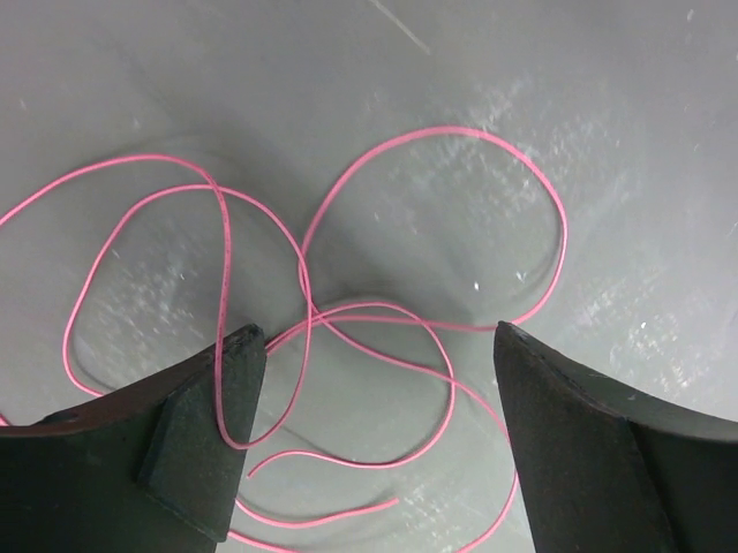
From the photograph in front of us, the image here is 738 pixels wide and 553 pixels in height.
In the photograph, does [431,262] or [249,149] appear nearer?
[249,149]

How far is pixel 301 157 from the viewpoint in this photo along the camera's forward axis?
0.137 metres

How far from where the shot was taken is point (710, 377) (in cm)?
19.0

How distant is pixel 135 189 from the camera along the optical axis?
0.132 metres

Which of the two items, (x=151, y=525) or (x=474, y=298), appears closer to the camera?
(x=151, y=525)

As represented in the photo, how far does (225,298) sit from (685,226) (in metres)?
0.166

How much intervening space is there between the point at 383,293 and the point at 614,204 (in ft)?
0.285

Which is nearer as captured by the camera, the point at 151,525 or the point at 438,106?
the point at 151,525

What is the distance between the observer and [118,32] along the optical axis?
0.119 metres

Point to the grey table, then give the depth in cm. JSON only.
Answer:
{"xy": [600, 92], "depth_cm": 14.4}

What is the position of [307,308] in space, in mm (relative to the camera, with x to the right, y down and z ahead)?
(-23, 10, 152)

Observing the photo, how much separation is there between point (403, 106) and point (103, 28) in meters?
0.084

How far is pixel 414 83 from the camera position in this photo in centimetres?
13.5

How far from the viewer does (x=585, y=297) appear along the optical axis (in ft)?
0.550

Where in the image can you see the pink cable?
(309, 302)

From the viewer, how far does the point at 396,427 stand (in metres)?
0.174

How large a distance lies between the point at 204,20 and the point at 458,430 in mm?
164

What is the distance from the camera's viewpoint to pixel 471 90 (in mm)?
138

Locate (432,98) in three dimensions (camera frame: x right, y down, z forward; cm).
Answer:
(1.8, -5.5, 13.7)
